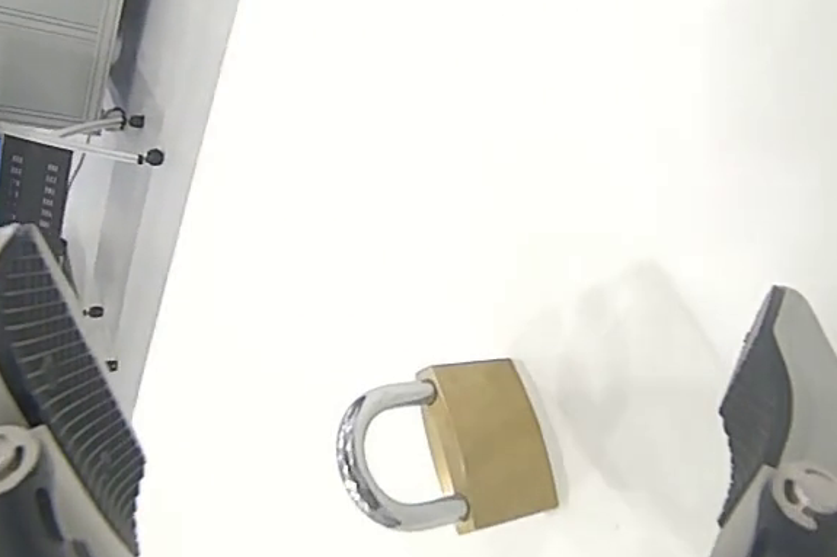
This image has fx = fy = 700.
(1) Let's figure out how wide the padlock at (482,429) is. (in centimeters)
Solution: Looks like 4.2 cm.
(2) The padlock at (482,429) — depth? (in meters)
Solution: The camera is 0.190 m from the padlock at (482,429).
